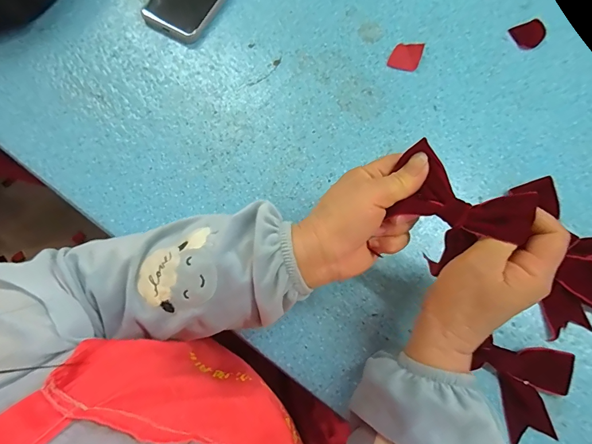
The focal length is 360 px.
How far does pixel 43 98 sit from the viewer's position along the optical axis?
1.369ft

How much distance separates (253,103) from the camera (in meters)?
0.412

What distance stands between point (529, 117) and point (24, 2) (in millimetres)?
592

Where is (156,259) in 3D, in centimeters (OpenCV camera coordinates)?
(-10.7, 2.9, 28.0)

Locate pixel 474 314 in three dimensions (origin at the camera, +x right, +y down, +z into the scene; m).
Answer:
(0.124, 0.064, 0.253)

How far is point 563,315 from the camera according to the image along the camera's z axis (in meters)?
0.356

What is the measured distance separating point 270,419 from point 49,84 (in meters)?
0.433

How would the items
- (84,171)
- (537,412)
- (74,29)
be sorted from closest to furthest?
1. (537,412)
2. (84,171)
3. (74,29)

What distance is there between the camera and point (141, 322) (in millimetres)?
275

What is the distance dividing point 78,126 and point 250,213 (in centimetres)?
26.2

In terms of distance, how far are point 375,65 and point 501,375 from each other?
1.152ft

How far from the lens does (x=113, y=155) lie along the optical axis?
40.4 cm

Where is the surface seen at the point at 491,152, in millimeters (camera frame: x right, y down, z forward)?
(214, -76, 398)

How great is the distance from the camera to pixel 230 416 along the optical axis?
0.782 feet

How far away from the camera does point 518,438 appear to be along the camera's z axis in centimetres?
33.0

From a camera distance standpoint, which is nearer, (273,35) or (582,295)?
(582,295)

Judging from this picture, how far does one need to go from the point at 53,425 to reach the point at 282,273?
0.509ft

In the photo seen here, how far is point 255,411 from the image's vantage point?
0.258m

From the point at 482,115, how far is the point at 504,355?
0.833 ft

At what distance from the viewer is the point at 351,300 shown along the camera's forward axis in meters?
0.362

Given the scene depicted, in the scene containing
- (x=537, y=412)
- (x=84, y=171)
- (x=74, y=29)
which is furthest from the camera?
(x=74, y=29)

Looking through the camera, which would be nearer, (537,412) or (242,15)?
(537,412)

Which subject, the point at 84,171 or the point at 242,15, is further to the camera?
the point at 242,15
